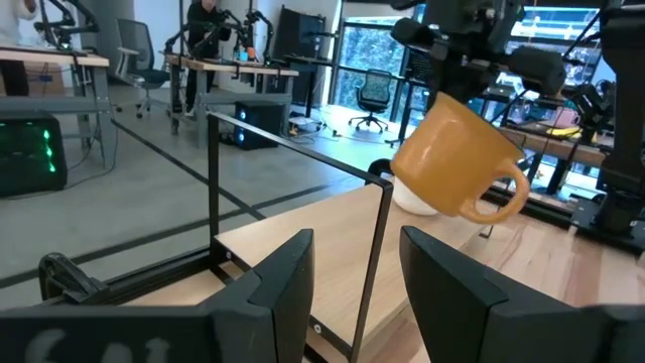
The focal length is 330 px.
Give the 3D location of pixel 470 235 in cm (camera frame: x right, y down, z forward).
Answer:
(19.8, 7.0, 44.6)

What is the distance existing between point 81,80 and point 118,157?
0.68 m

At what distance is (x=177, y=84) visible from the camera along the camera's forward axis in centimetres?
347.7

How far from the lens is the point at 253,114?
3395 mm

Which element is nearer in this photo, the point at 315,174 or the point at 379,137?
the point at 315,174

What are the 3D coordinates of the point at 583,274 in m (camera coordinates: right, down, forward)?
(0.386, 0.135, 0.484)

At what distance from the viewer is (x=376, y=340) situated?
11.45 inches

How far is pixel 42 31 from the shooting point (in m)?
2.37

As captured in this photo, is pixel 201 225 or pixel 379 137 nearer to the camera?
pixel 201 225

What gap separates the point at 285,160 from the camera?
341.0 cm

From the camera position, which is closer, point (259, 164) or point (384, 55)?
point (259, 164)

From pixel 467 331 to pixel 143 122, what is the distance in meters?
4.55

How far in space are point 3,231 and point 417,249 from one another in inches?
93.46

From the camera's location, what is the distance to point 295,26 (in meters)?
3.68

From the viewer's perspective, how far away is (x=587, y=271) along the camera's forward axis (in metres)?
0.49

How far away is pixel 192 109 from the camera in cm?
356.9

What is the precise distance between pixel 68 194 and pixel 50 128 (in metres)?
0.45

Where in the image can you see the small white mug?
[412,198]
